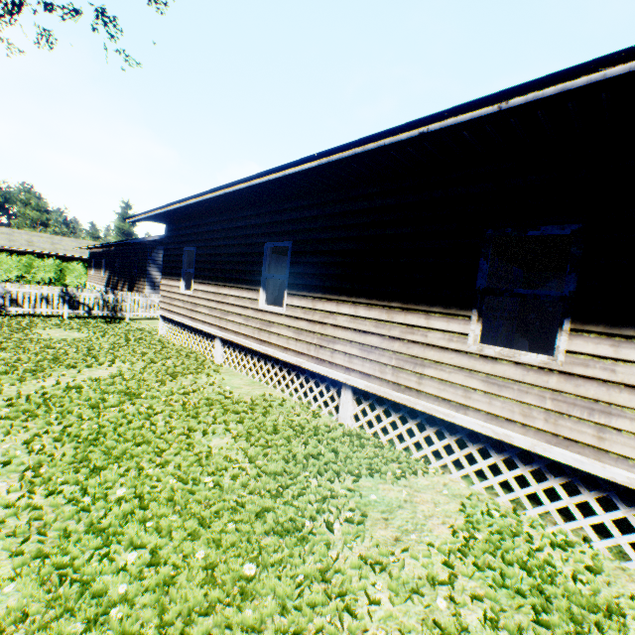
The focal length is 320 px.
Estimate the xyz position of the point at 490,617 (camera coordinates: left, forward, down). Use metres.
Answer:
(-1.35, 2.47, 2.34)

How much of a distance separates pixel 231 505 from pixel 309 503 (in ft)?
2.84

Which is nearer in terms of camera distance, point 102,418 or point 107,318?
point 102,418

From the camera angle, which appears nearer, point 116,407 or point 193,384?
point 116,407

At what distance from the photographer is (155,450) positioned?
4324 millimetres

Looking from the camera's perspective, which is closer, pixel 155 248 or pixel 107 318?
pixel 107 318

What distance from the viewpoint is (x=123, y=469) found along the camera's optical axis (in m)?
3.90

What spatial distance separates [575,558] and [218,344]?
27.4 feet

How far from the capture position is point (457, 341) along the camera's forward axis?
4.37 meters

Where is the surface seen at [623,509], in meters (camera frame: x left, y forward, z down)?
(-3.11, 3.23, 1.95)

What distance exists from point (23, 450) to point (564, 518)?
680 centimetres

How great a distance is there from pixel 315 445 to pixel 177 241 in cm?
977

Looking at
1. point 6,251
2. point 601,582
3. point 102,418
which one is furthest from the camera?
point 6,251

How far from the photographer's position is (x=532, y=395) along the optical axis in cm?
374

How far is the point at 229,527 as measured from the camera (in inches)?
120

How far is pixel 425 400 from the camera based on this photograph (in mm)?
4691

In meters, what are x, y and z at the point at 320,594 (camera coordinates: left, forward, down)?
(-0.03, 2.48, 2.16)

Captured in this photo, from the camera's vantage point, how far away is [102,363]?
7949 mm

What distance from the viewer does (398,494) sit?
3.96m

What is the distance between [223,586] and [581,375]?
398 cm

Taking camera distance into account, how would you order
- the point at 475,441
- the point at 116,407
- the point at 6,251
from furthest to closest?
the point at 6,251 > the point at 116,407 > the point at 475,441

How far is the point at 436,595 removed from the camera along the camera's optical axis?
2.63 meters

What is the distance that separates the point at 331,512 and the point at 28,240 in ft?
153
